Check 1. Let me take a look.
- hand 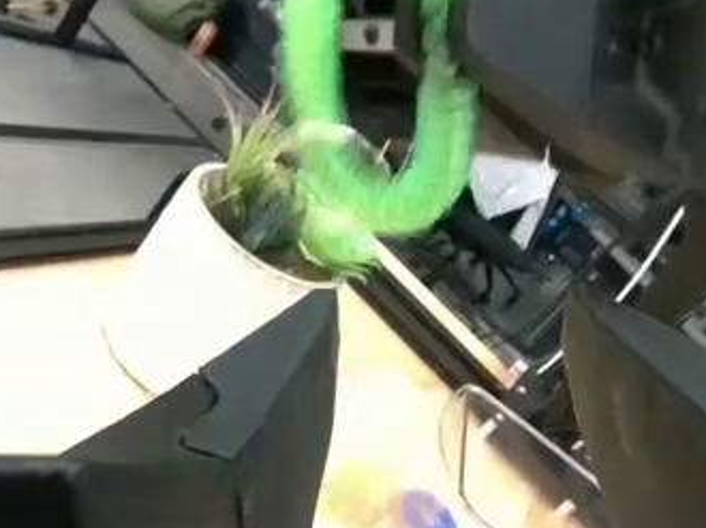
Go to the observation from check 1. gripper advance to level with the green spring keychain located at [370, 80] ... 3.9 centimeters.
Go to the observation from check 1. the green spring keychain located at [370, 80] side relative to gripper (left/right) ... Left.
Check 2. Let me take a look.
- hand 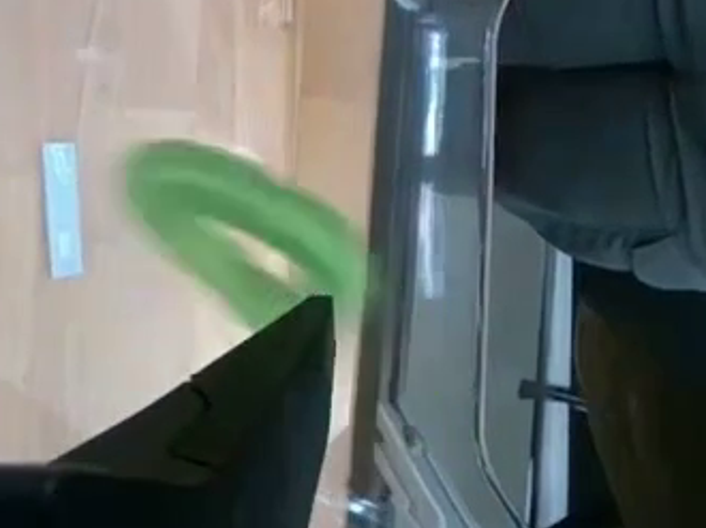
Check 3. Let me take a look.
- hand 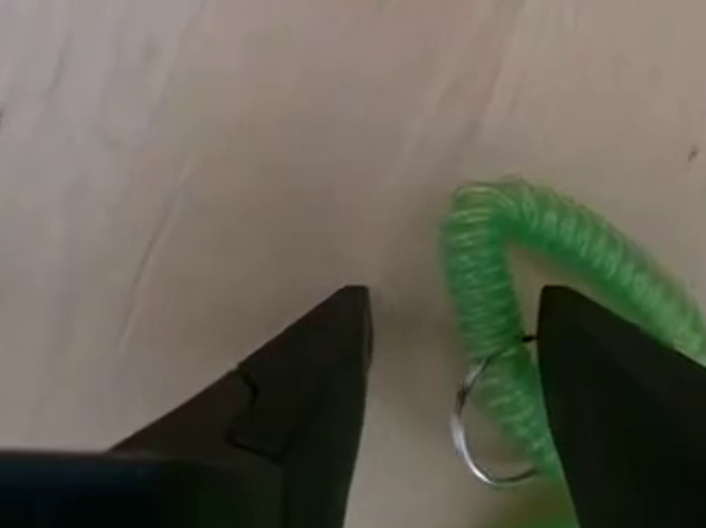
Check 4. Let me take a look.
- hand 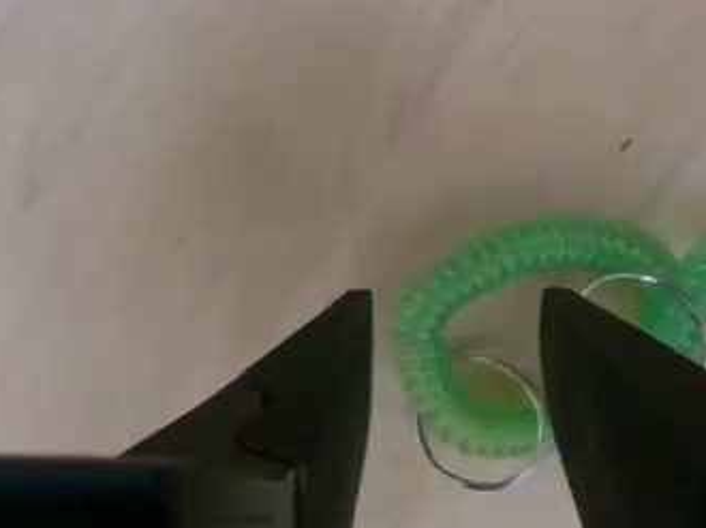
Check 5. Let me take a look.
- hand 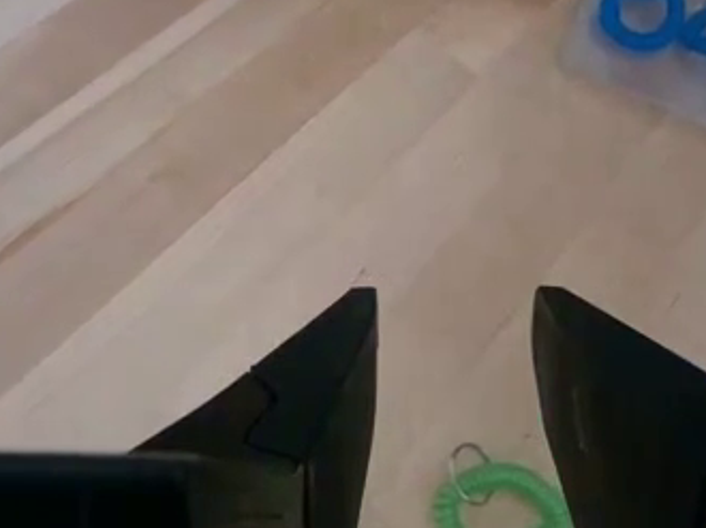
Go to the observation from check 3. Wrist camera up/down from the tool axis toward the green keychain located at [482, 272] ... Up.
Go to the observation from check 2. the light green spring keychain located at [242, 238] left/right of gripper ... Left.
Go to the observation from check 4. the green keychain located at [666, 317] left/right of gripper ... Right.
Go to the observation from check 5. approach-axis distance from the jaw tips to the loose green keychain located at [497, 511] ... 12.8 centimeters.
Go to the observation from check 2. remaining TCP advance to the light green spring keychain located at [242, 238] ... 13.7 centimeters.
